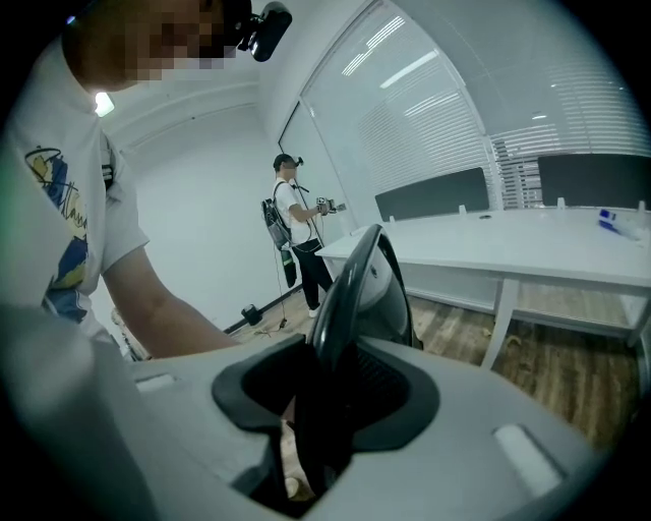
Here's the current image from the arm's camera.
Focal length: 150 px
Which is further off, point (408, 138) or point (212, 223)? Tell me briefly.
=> Point (212, 223) is more distant.
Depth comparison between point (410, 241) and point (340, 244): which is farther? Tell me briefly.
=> Looks like point (340, 244).
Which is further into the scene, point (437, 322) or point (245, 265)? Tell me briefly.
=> Point (245, 265) is the more distant one.
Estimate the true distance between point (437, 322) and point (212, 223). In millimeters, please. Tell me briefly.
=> Estimated: 2804 mm.
